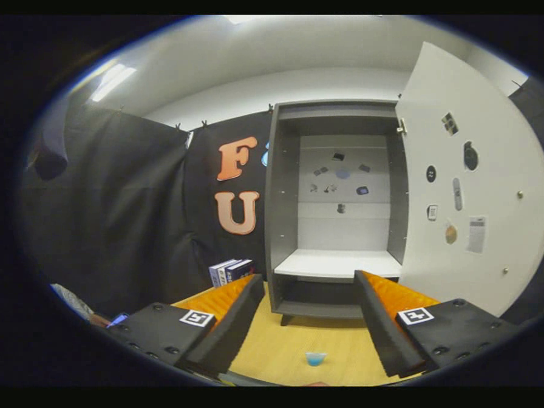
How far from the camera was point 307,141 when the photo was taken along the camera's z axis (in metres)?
0.888

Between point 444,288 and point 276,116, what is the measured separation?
0.741 metres

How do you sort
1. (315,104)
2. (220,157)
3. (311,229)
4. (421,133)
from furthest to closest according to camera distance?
(220,157) > (311,229) > (315,104) > (421,133)

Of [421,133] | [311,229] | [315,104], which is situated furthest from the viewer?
[311,229]

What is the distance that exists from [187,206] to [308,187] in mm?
1037

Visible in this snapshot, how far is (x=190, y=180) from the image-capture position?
4.907ft

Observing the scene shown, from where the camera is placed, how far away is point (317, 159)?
874mm

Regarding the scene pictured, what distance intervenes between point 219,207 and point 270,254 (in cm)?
82.6

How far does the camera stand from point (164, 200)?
1.373m

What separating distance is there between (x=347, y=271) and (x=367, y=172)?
1.657 feet

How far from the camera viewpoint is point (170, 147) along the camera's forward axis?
4.694 feet

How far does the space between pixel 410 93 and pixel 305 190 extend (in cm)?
63.8

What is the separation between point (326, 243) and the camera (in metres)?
0.862

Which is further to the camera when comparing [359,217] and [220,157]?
[220,157]

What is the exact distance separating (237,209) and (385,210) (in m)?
0.908

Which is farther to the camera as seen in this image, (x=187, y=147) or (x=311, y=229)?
(x=187, y=147)

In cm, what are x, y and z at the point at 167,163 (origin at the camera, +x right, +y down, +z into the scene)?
(-84.4, -36.6, 139.7)

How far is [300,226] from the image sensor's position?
2.957ft

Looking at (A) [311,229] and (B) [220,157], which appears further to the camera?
(B) [220,157]

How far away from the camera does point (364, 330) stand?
57.4 centimetres

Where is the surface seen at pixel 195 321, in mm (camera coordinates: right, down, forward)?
(-43, 67, 80)

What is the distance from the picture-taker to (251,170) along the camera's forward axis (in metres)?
1.281

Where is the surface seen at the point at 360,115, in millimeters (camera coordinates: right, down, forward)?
(276, -339, 546)
